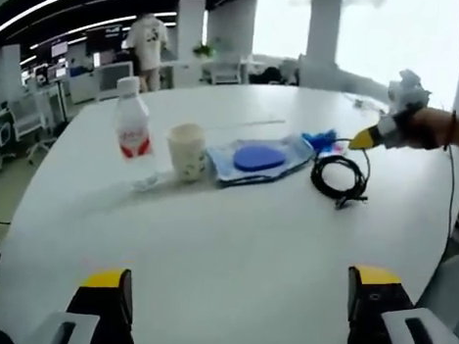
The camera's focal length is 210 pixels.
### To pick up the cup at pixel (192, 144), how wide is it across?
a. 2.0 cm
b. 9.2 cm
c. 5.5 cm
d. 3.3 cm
c

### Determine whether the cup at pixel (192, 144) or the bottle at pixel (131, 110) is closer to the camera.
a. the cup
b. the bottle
b

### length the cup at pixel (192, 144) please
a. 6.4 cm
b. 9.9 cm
b

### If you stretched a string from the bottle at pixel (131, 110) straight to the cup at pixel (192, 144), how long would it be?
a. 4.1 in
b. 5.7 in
a

